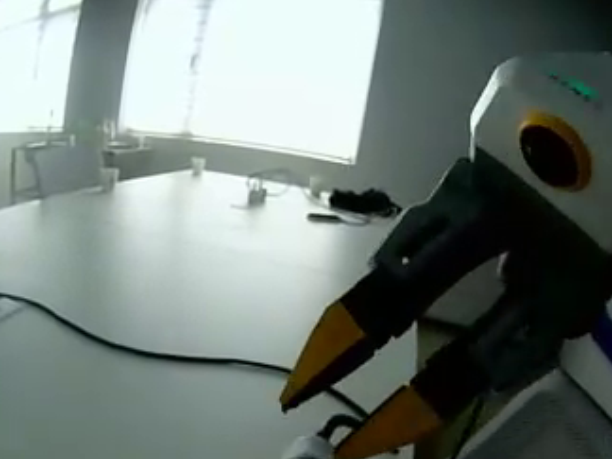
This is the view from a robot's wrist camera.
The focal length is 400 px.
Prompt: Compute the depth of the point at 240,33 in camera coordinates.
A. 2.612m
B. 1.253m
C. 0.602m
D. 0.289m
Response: A

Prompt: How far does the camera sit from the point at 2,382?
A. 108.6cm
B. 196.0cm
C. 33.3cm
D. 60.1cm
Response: C

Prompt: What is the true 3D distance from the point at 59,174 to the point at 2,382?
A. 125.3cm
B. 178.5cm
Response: A

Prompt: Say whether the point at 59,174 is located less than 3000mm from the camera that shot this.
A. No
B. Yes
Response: B

